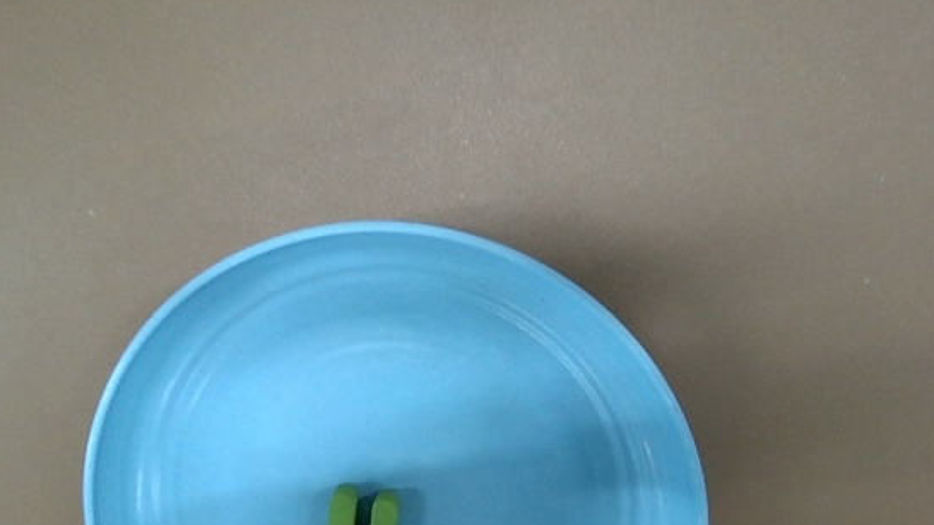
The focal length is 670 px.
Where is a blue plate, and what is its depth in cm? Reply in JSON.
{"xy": [216, 380], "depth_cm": 21.9}
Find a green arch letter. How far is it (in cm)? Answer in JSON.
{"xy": [365, 524], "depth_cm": 22.7}
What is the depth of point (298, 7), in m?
0.201
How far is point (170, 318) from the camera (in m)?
0.203
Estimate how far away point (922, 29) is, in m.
0.189
